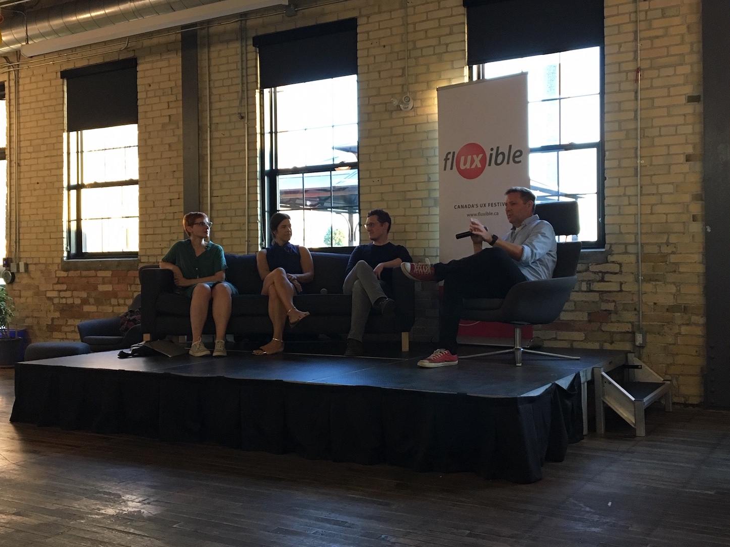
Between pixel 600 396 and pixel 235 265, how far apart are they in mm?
3297

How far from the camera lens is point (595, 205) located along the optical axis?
563 cm

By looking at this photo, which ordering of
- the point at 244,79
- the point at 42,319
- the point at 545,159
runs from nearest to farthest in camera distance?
the point at 545,159, the point at 244,79, the point at 42,319

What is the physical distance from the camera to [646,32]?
5.26 m

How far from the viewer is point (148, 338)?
18.7ft

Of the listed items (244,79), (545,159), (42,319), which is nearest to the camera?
(545,159)

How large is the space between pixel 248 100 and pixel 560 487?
5.11 m

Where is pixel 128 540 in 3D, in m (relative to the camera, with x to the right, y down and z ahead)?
(-0.85, 0.97, 2.68)

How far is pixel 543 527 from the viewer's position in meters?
2.72

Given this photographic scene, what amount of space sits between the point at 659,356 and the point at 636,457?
1.68m

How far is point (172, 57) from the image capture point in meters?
7.52

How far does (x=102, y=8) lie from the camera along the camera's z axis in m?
6.84

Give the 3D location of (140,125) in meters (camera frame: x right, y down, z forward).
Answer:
(-2.35, -1.54, 7.75)

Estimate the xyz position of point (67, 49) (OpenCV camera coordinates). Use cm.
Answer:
(-328, -247, 819)

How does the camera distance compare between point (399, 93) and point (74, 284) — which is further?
point (74, 284)

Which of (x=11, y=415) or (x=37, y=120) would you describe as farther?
(x=37, y=120)

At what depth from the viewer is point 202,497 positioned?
322 cm

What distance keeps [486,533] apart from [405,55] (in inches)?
178

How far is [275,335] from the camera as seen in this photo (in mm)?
5433

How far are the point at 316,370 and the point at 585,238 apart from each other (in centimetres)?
251

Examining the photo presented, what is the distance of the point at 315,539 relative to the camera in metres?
2.66

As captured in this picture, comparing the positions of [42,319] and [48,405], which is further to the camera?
[42,319]

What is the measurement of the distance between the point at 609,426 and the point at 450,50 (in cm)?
329
